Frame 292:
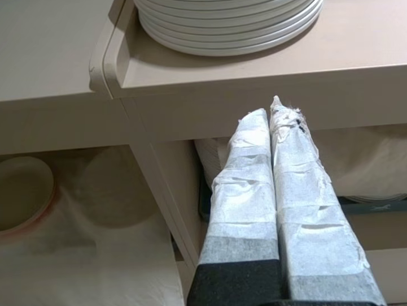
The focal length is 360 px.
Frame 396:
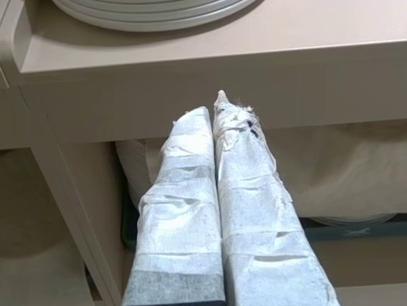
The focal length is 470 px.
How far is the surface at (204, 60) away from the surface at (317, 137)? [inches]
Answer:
The estimated distance from the surface at (317, 137) to the surface at (204, 60) is 12.6 in.
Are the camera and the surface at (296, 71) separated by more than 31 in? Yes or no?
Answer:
no
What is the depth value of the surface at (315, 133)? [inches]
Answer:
The surface at (315, 133) has a depth from the camera of 25.9 in.
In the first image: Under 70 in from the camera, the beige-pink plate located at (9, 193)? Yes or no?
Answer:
yes
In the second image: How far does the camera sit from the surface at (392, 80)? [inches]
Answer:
The distance from the camera to the surface at (392, 80) is 16.4 in.
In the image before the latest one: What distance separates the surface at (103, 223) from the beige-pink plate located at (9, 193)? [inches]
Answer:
Taking depth into account, the surface at (103, 223) and the beige-pink plate located at (9, 193) are 10.3 in apart.
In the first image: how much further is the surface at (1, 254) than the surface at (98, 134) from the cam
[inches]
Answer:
The depth of the surface at (1, 254) exceeds that of the surface at (98, 134) by 13.4 in.
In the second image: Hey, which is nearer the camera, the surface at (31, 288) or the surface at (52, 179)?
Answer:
Of the surface at (31, 288) and the surface at (52, 179), the camera is closer to the surface at (52, 179).
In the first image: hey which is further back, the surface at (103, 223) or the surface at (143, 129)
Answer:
Comparing the surface at (143, 129) and the surface at (103, 223), the more distant object is the surface at (103, 223).
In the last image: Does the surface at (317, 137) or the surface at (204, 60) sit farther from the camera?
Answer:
Between the surface at (317, 137) and the surface at (204, 60), the more distant from the lens is the surface at (317, 137).
